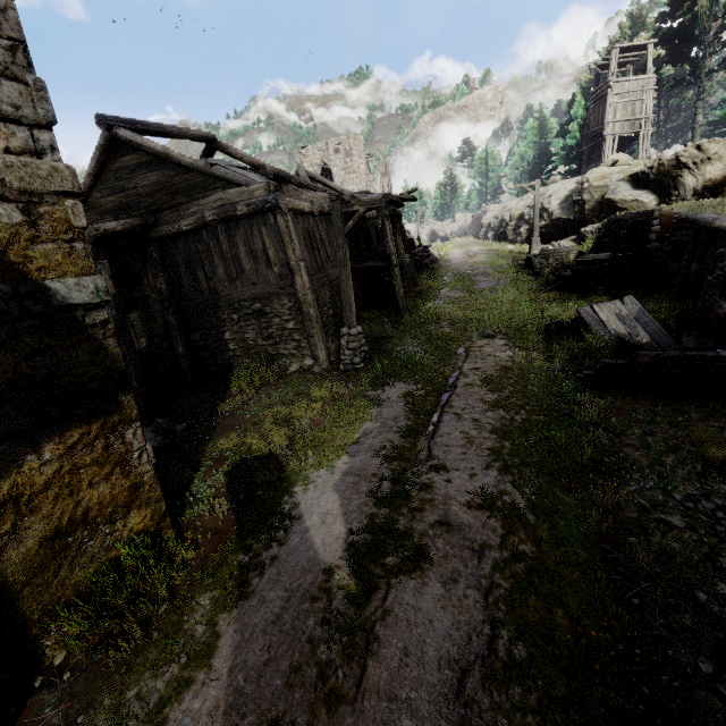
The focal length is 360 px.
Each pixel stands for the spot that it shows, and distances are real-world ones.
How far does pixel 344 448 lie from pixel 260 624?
11.2 feet

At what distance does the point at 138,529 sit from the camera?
537 centimetres

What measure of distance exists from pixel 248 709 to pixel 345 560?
1776 millimetres

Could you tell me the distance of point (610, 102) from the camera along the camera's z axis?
28.4 meters

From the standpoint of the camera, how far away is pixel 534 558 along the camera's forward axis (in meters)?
4.62

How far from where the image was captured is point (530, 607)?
4082mm

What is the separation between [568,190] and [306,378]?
2866 centimetres

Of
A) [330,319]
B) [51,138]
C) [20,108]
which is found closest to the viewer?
[20,108]

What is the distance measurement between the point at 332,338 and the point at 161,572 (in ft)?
30.0

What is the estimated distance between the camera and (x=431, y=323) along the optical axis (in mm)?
13891

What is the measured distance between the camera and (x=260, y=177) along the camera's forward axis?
39.2ft

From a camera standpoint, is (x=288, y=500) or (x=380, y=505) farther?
(x=288, y=500)

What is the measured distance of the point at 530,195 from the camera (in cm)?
3325

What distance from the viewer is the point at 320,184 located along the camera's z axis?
23.5 meters

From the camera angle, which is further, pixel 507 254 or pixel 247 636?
pixel 507 254

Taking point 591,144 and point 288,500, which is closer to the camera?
point 288,500

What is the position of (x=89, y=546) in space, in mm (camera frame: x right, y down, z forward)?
(-3600, 2407, 4770)

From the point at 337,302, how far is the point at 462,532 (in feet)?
34.7

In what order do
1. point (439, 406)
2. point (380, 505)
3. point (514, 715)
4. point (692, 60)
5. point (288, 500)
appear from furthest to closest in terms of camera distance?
1. point (692, 60)
2. point (439, 406)
3. point (288, 500)
4. point (380, 505)
5. point (514, 715)

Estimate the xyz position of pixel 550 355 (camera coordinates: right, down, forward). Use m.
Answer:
(5.24, -0.21, 10.14)

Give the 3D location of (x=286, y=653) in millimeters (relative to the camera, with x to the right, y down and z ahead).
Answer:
(-833, 3167, 3951)

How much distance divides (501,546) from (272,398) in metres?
6.99

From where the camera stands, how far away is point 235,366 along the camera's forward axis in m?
12.6
